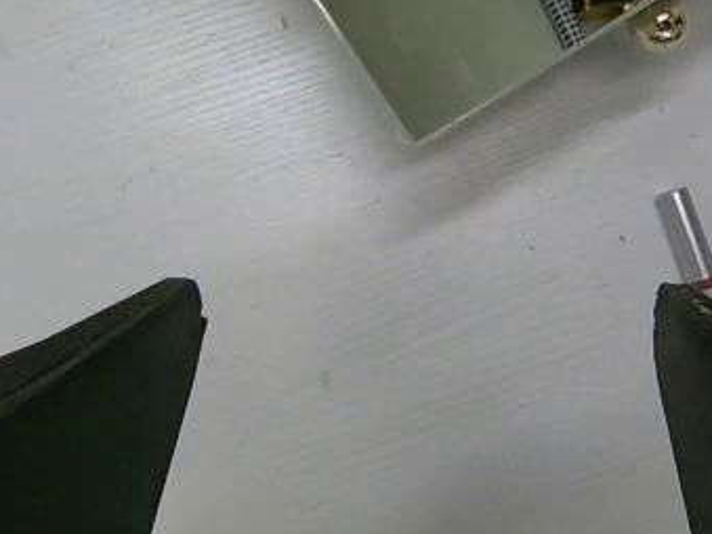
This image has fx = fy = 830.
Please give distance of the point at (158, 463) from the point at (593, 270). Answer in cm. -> ~25 cm
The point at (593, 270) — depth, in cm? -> ~35 cm
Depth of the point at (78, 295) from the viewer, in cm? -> ~36 cm
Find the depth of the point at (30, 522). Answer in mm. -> ~100 mm
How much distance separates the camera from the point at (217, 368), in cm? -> ~36 cm
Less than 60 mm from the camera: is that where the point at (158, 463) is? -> no
